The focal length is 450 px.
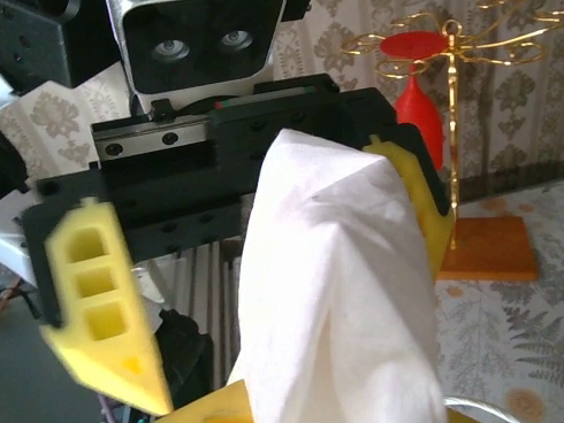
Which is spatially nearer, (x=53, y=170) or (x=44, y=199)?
(x=44, y=199)

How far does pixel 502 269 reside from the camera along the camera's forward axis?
61.1cm

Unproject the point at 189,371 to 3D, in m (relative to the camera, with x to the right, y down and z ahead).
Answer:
(-0.102, 0.177, 0.497)

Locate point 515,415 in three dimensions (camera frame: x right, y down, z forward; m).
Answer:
(0.251, 0.220, 0.468)

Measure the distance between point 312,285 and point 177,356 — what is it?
1.525 ft

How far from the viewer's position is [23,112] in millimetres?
661

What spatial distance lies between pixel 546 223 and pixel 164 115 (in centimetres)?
69.3

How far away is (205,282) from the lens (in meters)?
0.751

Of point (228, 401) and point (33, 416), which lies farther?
point (33, 416)

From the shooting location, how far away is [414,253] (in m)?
0.071

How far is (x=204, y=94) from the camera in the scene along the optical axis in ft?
0.579

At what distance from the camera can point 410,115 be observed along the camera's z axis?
21.58 inches

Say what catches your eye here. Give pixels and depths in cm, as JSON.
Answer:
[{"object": "crumpled white tissue-paper sheet", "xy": [333, 320], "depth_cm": 5.9}]

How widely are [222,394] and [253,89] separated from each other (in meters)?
0.131

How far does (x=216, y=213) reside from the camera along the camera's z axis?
7.54 inches

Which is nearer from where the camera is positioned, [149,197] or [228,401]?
[228,401]

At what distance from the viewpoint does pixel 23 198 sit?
42.5cm

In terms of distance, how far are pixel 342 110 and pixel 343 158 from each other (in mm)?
94
